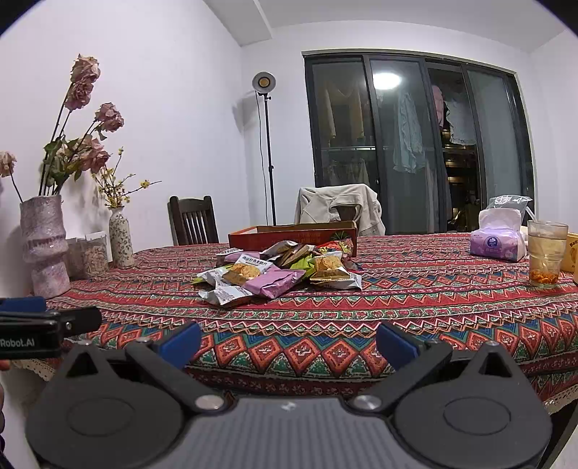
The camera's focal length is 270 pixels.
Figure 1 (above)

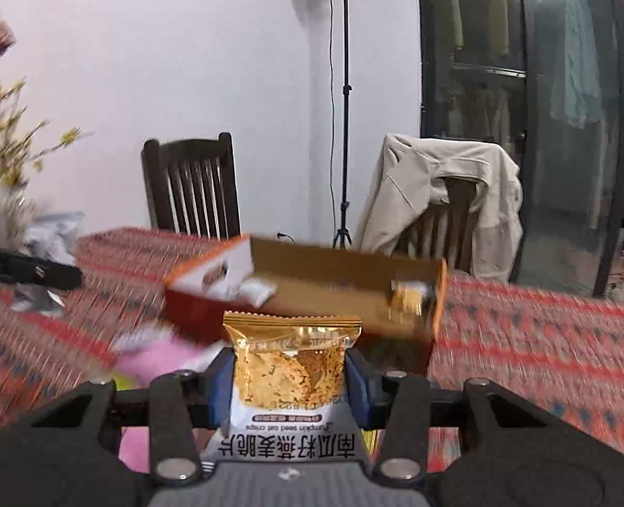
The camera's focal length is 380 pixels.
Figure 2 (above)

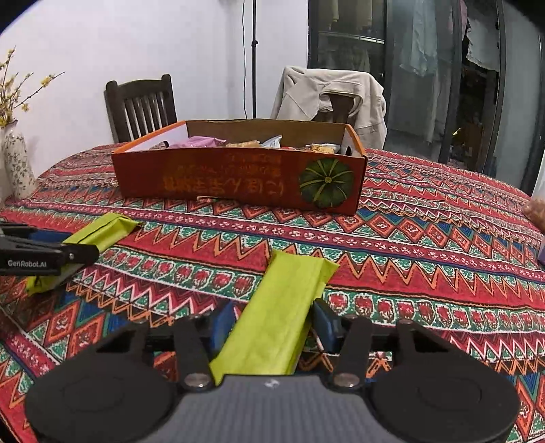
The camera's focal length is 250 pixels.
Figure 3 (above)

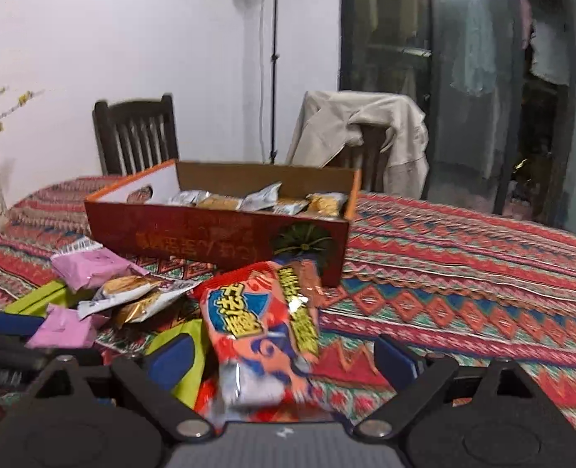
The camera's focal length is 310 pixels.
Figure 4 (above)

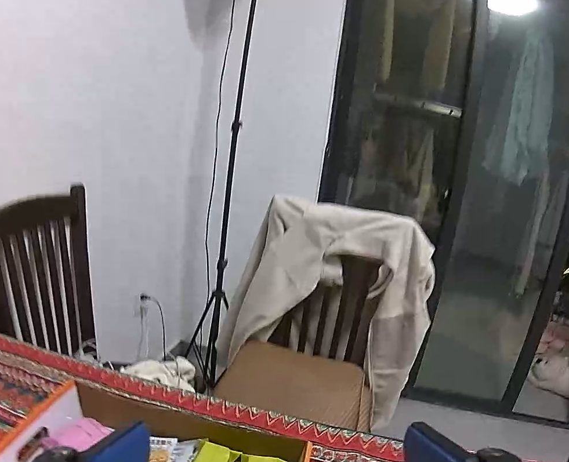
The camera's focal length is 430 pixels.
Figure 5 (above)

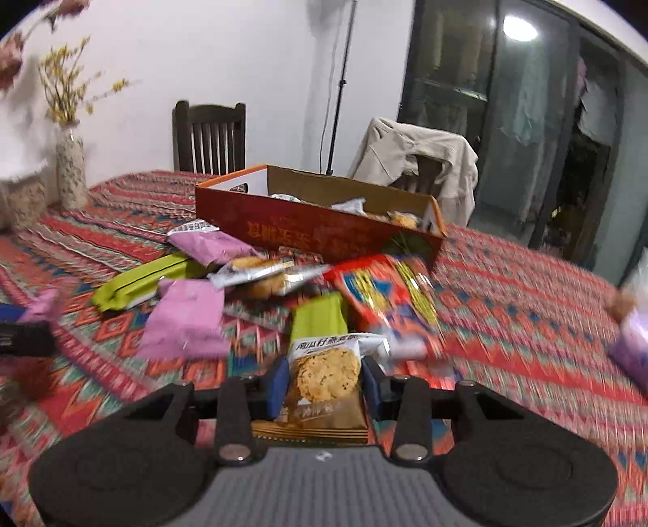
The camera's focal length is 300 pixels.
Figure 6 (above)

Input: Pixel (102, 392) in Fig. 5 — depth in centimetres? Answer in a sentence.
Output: Measured from the camera, pixel (102, 392) in Fig. 5 is 48.3 cm away.
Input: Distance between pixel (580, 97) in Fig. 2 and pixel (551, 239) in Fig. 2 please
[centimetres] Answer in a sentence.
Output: Between pixel (580, 97) in Fig. 2 and pixel (551, 239) in Fig. 2, the distance is 80.0 cm.
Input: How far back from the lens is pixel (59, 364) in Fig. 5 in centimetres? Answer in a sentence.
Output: The distance between the camera and pixel (59, 364) in Fig. 5 comes out to 62.5 cm.
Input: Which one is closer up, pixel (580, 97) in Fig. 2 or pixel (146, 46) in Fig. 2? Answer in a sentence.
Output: When pixel (580, 97) in Fig. 2 and pixel (146, 46) in Fig. 2 are compared by distance to the camera, the closer is pixel (146, 46) in Fig. 2.
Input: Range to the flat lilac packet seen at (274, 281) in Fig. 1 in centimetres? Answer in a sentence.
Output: The camera sees the flat lilac packet seen at (274, 281) in Fig. 1 at a depth of 39.7 cm.
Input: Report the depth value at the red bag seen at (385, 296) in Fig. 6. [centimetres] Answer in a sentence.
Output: The image puts the red bag seen at (385, 296) in Fig. 6 at a depth of 24.9 cm.
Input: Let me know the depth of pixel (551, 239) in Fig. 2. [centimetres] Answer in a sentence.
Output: The z-distance from the camera to pixel (551, 239) in Fig. 2 is 179.9 cm.
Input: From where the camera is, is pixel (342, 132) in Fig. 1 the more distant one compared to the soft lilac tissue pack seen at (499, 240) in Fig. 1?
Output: yes
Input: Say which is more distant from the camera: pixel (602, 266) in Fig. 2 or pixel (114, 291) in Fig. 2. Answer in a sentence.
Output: Comparing pixel (602, 266) in Fig. 2 with pixel (114, 291) in Fig. 2, the object at greater depth is pixel (602, 266) in Fig. 2.
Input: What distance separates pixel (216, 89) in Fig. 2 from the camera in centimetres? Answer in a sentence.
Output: The estimated depth of pixel (216, 89) in Fig. 2 from the camera is 119.9 cm.
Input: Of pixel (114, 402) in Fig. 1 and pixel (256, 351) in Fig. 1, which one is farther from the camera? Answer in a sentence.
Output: Measured from the camera, the farther of pixel (256, 351) in Fig. 1 and pixel (114, 402) in Fig. 1 is pixel (256, 351) in Fig. 1.
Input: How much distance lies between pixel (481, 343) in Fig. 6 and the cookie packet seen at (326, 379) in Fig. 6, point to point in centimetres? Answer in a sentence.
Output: The cookie packet seen at (326, 379) in Fig. 6 lies at a distance from pixel (481, 343) in Fig. 6 of about 20.6 cm.
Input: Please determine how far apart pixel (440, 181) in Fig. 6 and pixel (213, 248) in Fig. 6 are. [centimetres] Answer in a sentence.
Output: Taking depth into account, pixel (440, 181) in Fig. 6 and pixel (213, 248) in Fig. 6 are 109.8 cm apart.
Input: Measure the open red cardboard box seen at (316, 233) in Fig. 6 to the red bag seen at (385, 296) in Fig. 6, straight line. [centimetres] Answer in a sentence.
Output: The actual distance between the open red cardboard box seen at (316, 233) in Fig. 6 and the red bag seen at (385, 296) in Fig. 6 is close to 13.0 cm.
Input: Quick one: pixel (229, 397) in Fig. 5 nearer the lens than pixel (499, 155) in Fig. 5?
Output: yes
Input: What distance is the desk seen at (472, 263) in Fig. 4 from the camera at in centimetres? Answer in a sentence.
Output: The desk seen at (472, 263) in Fig. 4 appears at a camera distance of 33.5 cm.
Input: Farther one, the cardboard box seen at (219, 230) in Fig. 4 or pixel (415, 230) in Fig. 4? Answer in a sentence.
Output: Between the cardboard box seen at (219, 230) in Fig. 4 and pixel (415, 230) in Fig. 4, the one lying at greater depth is pixel (415, 230) in Fig. 4.
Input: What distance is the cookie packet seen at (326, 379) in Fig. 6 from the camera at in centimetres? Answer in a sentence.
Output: The cookie packet seen at (326, 379) in Fig. 6 sits 11.9 cm from the camera.
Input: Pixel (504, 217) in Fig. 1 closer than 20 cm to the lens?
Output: no
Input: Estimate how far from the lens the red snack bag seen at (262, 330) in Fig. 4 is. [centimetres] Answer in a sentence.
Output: Seen from the camera, the red snack bag seen at (262, 330) in Fig. 4 lies at a depth of 18.8 cm.
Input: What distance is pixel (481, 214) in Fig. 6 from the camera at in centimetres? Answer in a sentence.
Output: Pixel (481, 214) in Fig. 6 appears at a camera distance of 187.3 cm.
